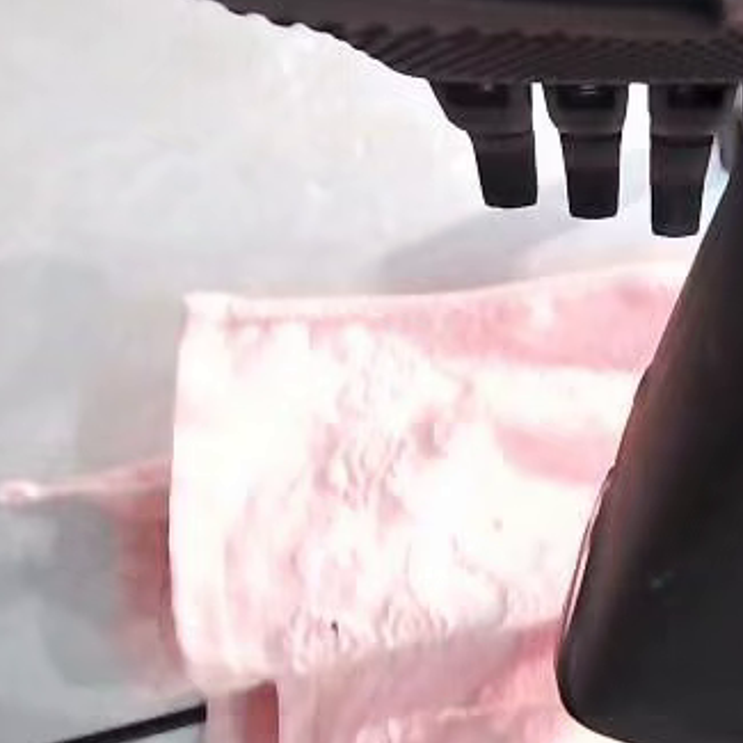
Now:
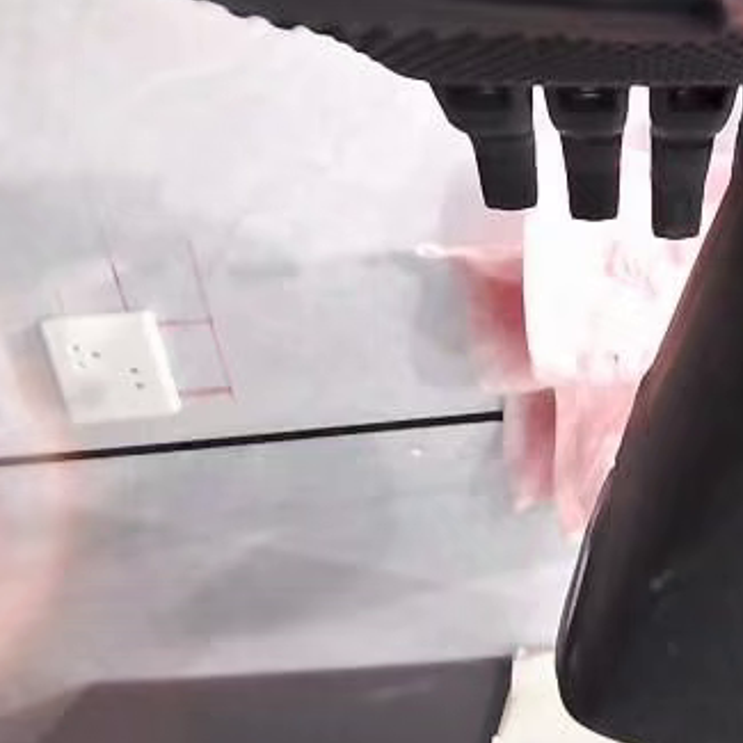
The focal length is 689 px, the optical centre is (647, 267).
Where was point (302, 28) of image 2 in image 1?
on the gripper
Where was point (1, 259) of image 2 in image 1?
[148, 328]
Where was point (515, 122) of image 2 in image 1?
on the gripper
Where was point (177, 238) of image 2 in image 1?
moved
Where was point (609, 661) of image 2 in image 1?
on the gripper
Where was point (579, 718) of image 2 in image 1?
on the gripper
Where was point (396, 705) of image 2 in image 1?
out of view
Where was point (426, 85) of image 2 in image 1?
on the gripper
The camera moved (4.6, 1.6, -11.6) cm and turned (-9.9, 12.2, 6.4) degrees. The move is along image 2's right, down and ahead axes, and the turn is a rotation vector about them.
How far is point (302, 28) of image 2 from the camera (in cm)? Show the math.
Same point in image 1: it moves with the camera, so can't triangulate
Depth by eye ≈ 5.2 cm
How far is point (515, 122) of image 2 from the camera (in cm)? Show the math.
Same point in image 1: it moves with the camera, so can't triangulate
Depth by eye ≈ 6.7 cm
